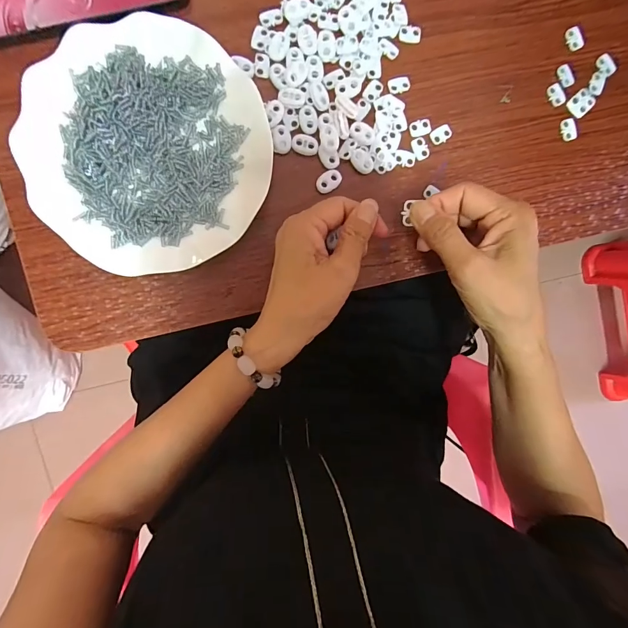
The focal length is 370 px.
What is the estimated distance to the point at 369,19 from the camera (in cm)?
30.7

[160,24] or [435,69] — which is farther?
[435,69]

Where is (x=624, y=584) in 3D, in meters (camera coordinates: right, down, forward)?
(0.213, 0.186, 0.251)

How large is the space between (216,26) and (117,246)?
0.197m

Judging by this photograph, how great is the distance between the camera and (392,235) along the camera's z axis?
0.328 m

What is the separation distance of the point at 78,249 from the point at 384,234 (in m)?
0.234

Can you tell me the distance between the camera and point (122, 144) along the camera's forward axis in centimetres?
28.8

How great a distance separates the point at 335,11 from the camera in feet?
0.998

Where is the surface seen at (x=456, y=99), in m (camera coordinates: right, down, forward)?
(0.126, -0.189, 0.322)

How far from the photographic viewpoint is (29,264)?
0.299 metres

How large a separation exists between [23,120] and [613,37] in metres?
0.497

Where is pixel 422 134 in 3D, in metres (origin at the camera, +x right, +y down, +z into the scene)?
(0.095, -0.157, 0.321)

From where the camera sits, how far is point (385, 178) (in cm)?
32.3

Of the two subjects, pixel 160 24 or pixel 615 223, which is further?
pixel 615 223

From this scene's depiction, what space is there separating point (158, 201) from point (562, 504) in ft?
1.355

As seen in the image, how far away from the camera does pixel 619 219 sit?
0.345 metres

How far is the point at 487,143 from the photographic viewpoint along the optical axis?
33.0 centimetres

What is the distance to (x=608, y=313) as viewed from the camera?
93.7 cm

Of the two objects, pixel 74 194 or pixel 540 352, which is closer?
pixel 540 352

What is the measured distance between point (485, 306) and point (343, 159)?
0.171 meters

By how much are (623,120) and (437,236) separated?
0.247 m
